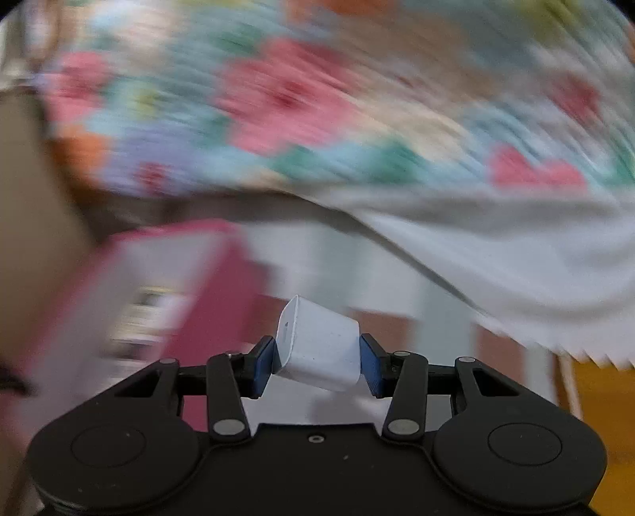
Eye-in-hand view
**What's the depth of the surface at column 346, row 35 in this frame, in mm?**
204 mm

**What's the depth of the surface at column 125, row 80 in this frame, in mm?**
276 mm

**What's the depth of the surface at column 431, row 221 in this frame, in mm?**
291 mm

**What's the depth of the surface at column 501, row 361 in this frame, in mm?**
228 mm

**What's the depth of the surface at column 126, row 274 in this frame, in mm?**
355 mm

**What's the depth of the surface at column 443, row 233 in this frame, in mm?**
291 mm

